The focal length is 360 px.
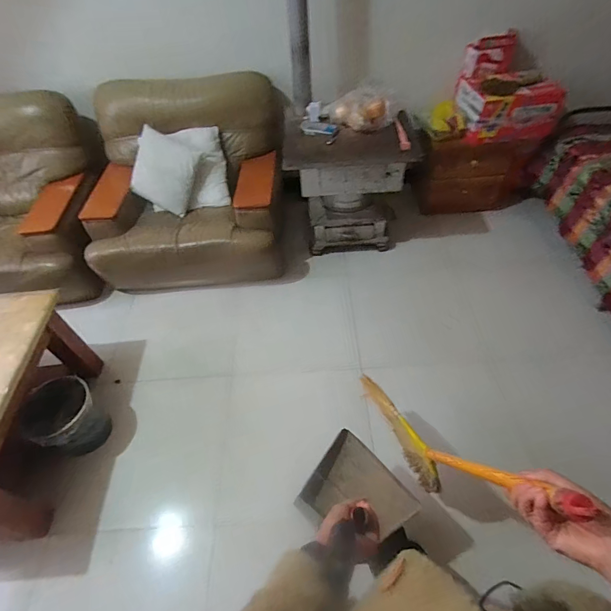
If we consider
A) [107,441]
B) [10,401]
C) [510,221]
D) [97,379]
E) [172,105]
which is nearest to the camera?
[10,401]

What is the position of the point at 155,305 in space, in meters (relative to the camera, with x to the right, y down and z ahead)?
(-0.732, 0.001, 1.776)

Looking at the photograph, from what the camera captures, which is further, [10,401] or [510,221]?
[510,221]

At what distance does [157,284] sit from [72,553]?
1.179 m

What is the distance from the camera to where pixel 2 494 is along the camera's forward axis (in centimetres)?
118.6

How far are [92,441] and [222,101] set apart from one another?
1723 mm

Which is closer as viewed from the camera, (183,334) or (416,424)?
(416,424)

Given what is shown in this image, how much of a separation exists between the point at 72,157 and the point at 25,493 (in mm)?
1633

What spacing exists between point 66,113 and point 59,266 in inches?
32.10

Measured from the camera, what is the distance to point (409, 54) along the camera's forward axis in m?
2.066

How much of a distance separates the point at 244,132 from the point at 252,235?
55.6cm

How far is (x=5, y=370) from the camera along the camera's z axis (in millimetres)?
1217

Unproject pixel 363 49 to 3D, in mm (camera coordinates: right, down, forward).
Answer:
(297, -1311, 1858)

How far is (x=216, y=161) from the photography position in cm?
184.2

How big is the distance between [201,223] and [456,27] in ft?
5.356

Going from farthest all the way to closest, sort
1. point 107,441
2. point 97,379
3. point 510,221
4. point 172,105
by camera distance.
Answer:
point 510,221 > point 172,105 > point 97,379 > point 107,441

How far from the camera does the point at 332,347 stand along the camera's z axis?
5.861 ft

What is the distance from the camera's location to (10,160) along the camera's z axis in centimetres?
186.8

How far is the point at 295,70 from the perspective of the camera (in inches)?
67.65

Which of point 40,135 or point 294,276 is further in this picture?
point 294,276

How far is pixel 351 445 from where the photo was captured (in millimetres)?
1126

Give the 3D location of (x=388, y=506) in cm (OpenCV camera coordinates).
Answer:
(24.0, 57.8, 104.5)

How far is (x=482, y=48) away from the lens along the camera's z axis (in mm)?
1681
